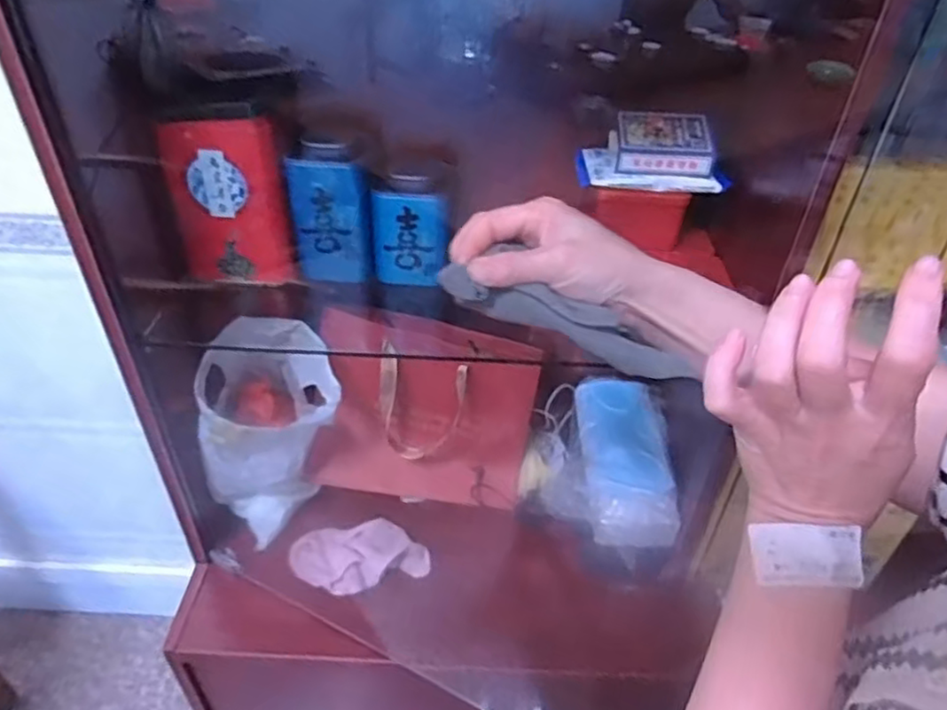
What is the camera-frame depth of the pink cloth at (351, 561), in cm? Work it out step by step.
Edge pixels: (292, 571), (424, 546)
Actual span across the view ≈ 16.7 cm
Apparent span = √((424 − 292)² + (571 − 546)²) = 134 px
Focal length ≈ 660 px
Distance = focal length × actual span ÷ apparent span = 660 × 16.7 ÷ 134 = 82.3 cm
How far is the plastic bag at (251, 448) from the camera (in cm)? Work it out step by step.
Edge pixels: (312, 329), (257, 549)
Actual span across the view ≈ 27.8 cm
Apparent span = √((312 − 257)² + (549 − 329)²) = 227 px
Distance = focal length × actual span ÷ apparent span = 660 × 27.8 ÷ 227 = 80.8 cm
